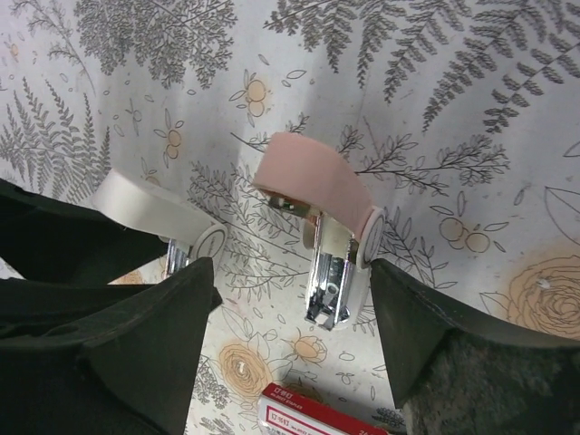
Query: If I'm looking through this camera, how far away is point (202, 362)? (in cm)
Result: 23.9
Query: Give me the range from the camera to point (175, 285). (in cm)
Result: 10.8
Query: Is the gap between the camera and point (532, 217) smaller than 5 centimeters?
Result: no
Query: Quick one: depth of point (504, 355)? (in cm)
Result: 5.4
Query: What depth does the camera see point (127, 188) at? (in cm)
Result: 13.6
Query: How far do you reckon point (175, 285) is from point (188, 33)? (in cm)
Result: 13.3
